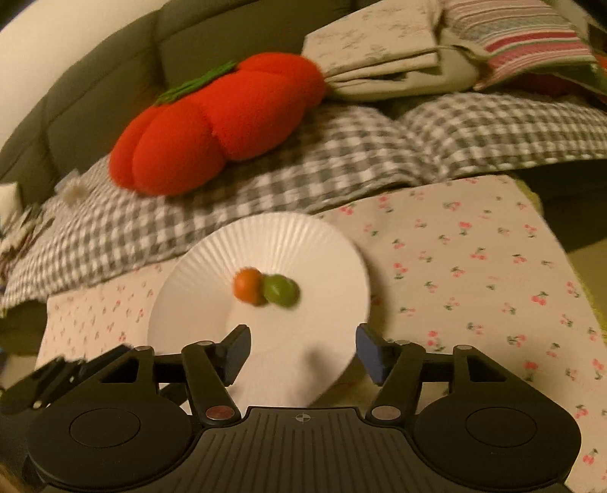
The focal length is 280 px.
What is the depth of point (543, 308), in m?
0.18
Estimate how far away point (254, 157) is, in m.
0.36
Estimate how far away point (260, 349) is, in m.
0.25
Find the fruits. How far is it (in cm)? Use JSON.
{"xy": [249, 284], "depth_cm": 26.3}
